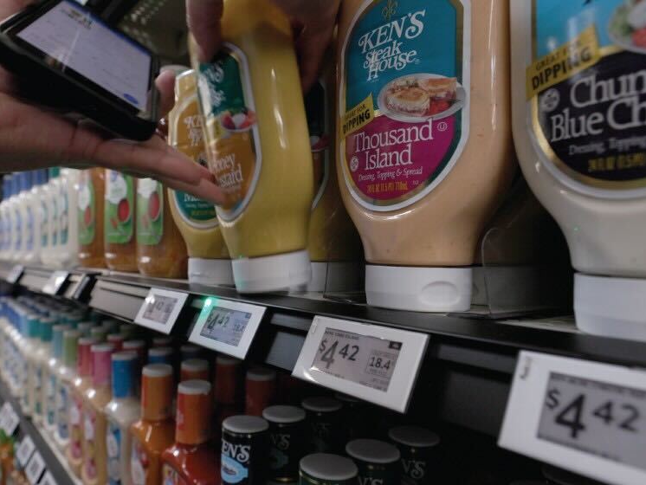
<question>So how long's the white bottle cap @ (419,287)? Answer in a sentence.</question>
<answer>It's 6 cm long.</answer>
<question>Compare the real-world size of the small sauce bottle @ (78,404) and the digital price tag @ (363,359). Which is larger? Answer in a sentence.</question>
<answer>The small sauce bottle is the larger one.</answer>
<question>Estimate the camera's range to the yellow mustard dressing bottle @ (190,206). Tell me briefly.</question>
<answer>Looks like 49 cm.</answer>
